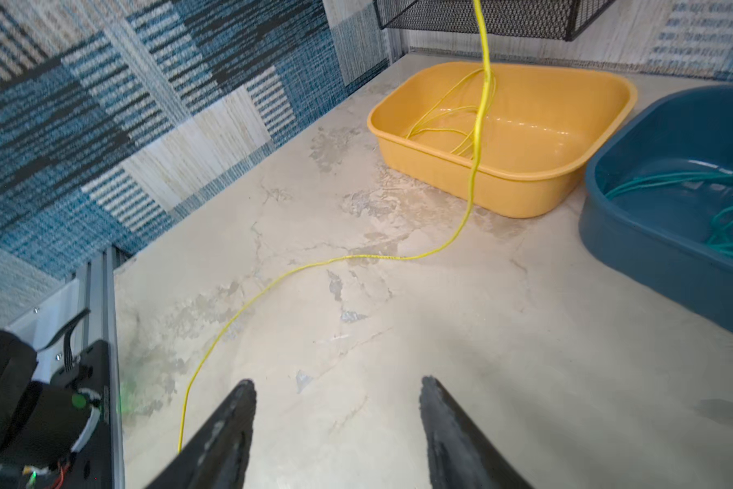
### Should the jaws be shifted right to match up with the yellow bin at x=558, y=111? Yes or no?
yes

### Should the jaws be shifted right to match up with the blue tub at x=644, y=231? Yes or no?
yes

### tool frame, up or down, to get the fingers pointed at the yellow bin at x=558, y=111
It's up in the gripper's frame.

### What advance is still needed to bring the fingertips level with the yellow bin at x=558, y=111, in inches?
10.8 in ahead.

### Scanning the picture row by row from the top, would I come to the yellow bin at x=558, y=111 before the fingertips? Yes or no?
Yes.

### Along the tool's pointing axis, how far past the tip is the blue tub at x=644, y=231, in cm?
9.4 cm from the fingertips.

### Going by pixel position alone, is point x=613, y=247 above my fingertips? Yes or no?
Yes.

